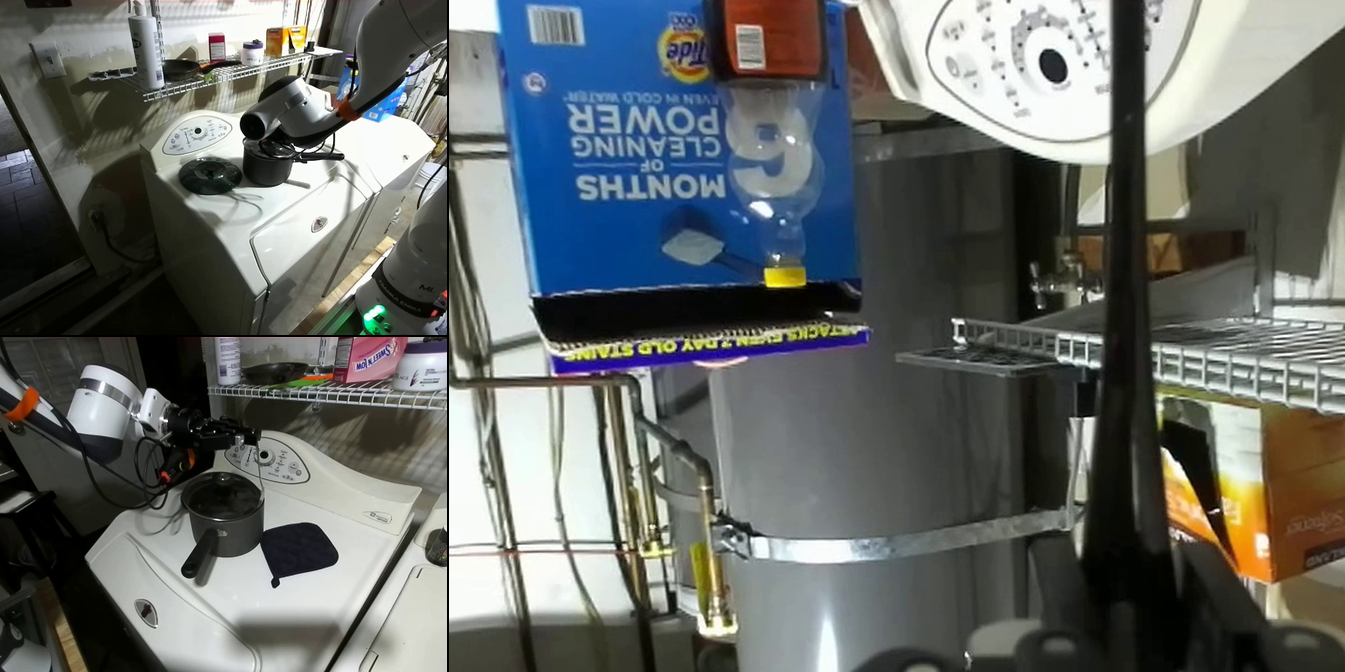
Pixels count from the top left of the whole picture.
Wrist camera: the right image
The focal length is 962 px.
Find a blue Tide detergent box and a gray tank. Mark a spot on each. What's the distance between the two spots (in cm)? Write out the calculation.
Blue Tide detergent box: pixel (638, 244), depth ≈ 85.2 cm
Gray tank: pixel (874, 610), depth ≈ 141.0 cm
Difference across the image ≈ 43.1 cm
Depth difference = 141.0 − 85.2 = 55.8 cm
Distance = √(difference across the image² + depth difference²) = √(43.1² + 55.8²) = 70.5 cm
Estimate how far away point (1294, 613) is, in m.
1.059
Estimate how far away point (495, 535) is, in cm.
230.6
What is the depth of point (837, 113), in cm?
89.3
